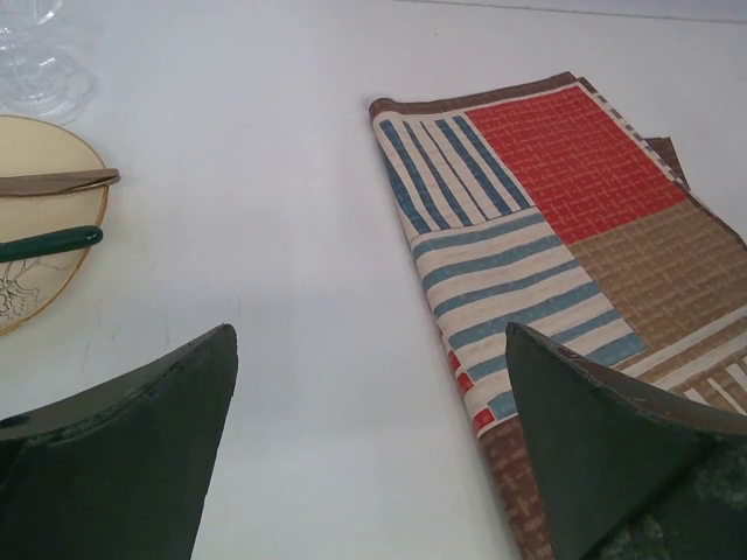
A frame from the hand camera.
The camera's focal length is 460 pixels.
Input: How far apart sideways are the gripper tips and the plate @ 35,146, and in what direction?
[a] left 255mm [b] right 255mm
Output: a
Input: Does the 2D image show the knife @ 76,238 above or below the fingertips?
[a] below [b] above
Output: b
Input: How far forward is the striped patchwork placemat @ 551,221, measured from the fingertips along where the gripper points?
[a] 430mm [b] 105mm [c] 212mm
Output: c
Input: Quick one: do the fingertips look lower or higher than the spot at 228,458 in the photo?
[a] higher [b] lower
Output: a
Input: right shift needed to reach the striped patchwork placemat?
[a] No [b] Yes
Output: b
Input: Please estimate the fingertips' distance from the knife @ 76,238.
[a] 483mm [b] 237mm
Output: b
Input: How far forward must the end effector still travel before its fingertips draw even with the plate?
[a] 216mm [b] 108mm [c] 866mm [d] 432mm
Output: a
